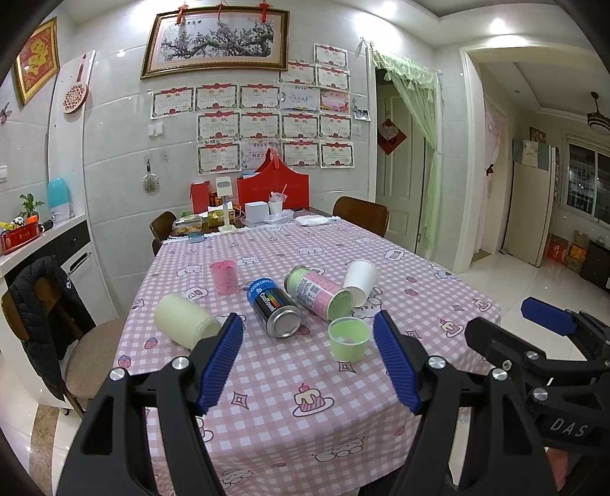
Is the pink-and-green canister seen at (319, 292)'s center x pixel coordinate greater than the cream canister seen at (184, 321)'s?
yes
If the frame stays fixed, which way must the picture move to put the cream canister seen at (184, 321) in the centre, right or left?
right
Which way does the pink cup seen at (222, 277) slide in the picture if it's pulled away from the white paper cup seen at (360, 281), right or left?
left
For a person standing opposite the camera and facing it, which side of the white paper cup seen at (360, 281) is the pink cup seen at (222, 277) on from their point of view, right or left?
right
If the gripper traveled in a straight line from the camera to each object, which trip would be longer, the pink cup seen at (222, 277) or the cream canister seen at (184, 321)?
the pink cup
